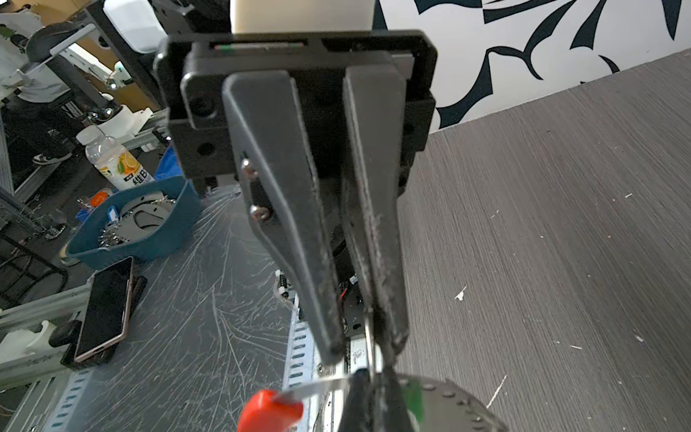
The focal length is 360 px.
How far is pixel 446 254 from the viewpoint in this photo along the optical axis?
1.606 ft

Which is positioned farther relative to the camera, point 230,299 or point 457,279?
point 230,299

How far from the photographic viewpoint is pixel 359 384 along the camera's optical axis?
3.50 inches

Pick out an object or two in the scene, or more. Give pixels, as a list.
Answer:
- green key (413, 397)

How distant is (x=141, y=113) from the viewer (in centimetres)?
123.2

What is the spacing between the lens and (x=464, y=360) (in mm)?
401

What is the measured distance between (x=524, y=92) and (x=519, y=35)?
0.11 meters

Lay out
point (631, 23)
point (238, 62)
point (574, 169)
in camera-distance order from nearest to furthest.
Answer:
1. point (238, 62)
2. point (574, 169)
3. point (631, 23)

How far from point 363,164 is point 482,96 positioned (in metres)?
0.67

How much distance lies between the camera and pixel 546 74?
65.0 centimetres

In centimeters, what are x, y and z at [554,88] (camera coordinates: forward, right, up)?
(66.8, 41.6, 23.6)

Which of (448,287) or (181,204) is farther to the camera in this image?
(181,204)

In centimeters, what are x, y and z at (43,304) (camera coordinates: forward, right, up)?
(74.4, -55.7, -14.8)

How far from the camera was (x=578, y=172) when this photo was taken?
482mm

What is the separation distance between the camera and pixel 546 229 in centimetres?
45.1

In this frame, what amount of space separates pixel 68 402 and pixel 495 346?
60.3 centimetres

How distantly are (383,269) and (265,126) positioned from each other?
0.05m

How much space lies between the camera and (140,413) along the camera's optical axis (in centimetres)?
52.4
